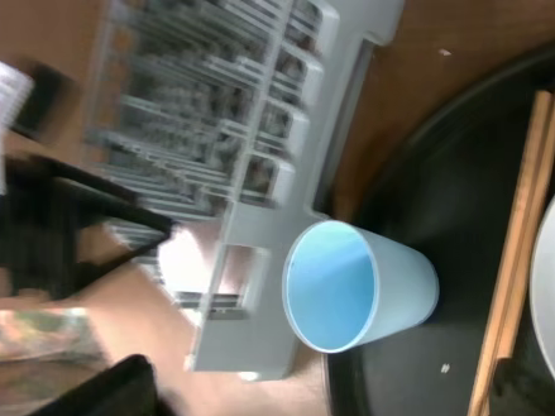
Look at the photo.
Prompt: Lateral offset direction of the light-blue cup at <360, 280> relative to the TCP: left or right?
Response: right

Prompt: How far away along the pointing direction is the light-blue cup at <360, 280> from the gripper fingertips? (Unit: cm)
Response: 17.4

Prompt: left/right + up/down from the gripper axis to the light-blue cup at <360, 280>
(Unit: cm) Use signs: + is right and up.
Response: [2.8, -8.2]

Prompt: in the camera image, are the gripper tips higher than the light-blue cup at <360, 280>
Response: no

